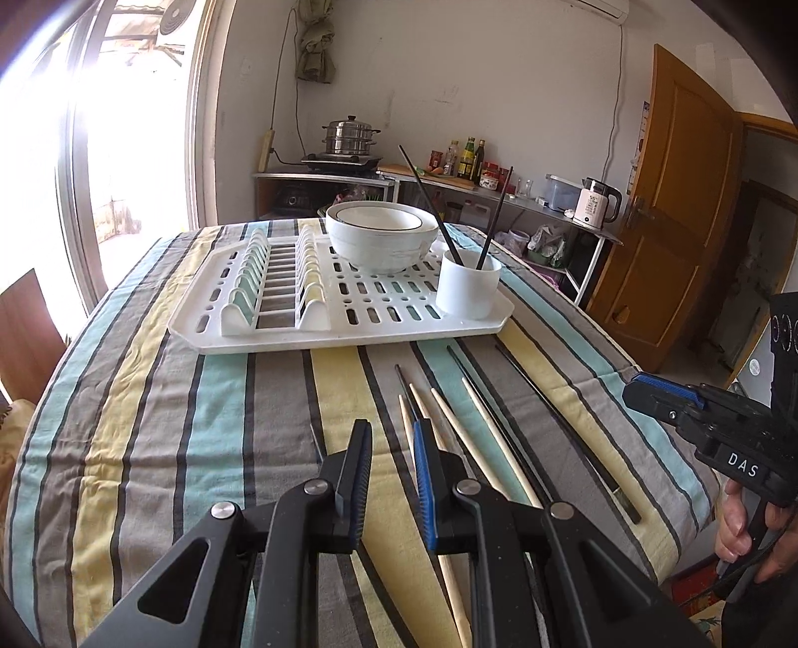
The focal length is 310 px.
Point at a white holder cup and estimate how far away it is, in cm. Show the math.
Pixel: (467, 291)
Opposite edges: (439, 279), (497, 290)
Size in the image = sqrt((497 - 439)^2 + (290 - 279)^2) = 59 px
Physical size ≈ 6.6 cm
Depth = focal length * physical size / size in the image = 310 * 6.6 / 59 = 34.7 cm
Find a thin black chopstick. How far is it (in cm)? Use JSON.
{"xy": [455, 255], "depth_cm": 33.9}
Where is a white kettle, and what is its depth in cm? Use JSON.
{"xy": [594, 199], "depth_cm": 104.4}
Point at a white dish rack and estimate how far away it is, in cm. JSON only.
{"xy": [262, 293], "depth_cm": 33.0}
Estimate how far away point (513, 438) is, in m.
0.228
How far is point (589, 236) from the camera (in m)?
1.376
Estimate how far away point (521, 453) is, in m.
0.212
